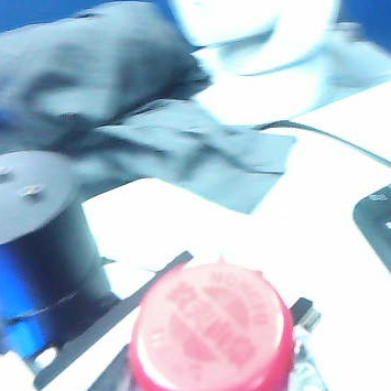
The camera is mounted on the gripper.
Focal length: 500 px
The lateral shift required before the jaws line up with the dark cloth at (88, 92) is 16.6 cm left.
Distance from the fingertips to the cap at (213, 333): 0.3 cm.
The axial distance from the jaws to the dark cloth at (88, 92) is 38.4 cm.
